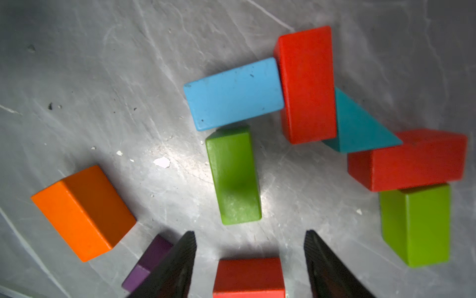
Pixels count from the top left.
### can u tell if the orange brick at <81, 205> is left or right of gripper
Left.

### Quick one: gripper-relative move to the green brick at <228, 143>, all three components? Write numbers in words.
Left by one centimetre; up by four centimetres; forward by four centimetres.

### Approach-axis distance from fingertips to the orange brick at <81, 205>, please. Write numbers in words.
Three centimetres.

